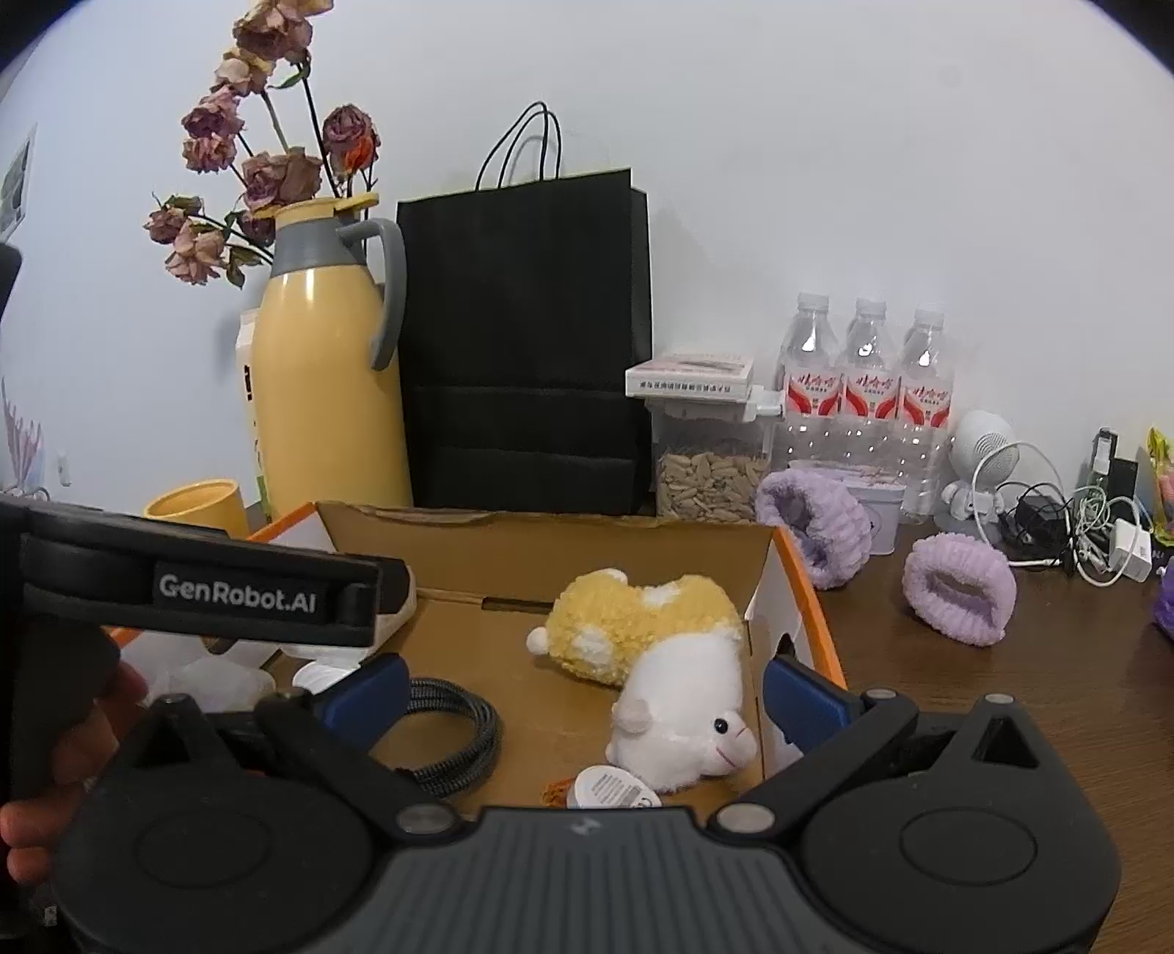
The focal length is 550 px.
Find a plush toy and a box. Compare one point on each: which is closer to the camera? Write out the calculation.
Plush toy: pixel (601, 624), depth ≈ 27.0 cm
Box: pixel (491, 574), depth ≈ 36.3 cm
Depths: 27.0 < 36.3
Closer: plush toy
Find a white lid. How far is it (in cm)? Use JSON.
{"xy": [931, 316], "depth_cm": 43.7}
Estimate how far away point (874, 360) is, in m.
0.469
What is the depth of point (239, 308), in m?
0.668
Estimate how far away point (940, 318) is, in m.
0.433
